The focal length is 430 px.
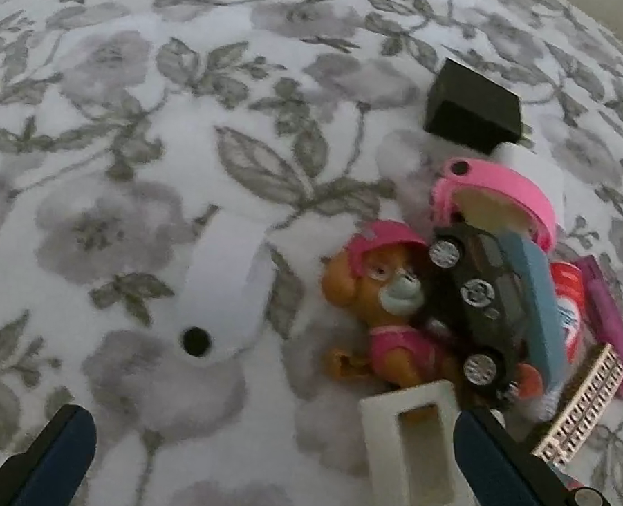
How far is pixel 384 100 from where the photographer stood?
0.770 ft

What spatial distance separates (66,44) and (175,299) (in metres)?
0.21

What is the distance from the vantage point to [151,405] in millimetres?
149

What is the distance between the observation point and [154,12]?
252 mm

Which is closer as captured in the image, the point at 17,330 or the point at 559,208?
the point at 17,330

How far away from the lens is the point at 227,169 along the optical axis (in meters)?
0.20

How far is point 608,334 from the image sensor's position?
0.18 meters

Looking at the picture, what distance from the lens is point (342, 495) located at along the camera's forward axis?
5.67 inches

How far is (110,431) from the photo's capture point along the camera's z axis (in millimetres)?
141

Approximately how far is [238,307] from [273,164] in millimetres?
97

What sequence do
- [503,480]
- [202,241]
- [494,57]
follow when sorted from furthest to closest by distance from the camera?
1. [494,57]
2. [202,241]
3. [503,480]

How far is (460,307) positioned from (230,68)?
7.18 inches

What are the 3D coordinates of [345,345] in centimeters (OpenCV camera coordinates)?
(1.4, 3.8, 17.0)

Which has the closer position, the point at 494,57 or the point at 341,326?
the point at 341,326

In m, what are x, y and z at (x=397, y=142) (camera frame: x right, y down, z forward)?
(0.047, -0.060, 0.221)

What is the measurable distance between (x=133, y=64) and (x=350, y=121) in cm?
13.5

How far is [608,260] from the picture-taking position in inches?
8.37

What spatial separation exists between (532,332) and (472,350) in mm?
34

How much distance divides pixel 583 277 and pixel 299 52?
0.685 feet

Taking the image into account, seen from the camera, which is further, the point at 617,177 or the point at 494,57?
the point at 494,57

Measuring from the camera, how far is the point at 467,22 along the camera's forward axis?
291 mm

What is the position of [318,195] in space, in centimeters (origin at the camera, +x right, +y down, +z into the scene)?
(0.3, -2.7, 20.0)

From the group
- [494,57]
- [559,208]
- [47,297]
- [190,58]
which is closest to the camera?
[47,297]
